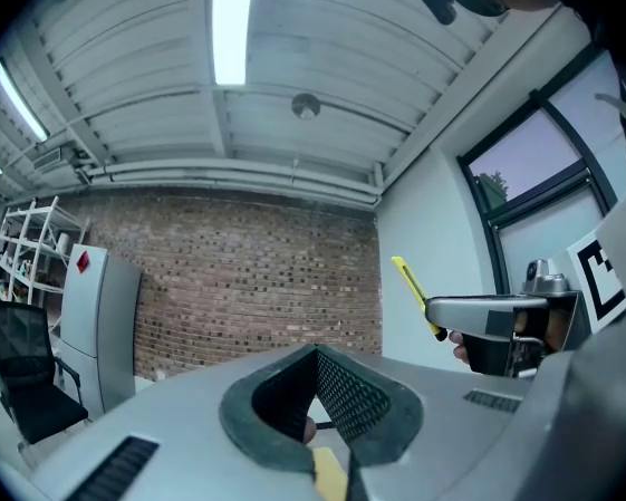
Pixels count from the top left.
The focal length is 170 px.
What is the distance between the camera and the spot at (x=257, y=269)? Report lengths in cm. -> It's roughly 156.3 centimetres from the lens.
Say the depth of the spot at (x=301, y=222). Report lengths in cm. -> Close to 183.4 centimetres.
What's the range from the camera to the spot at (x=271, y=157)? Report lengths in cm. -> Approximately 176.1 centimetres.
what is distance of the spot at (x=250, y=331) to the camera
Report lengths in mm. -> I'd say 1368 millimetres.
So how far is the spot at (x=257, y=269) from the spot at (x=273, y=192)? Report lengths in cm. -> It's about 89.1 centimetres.
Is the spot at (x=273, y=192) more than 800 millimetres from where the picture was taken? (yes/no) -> Yes
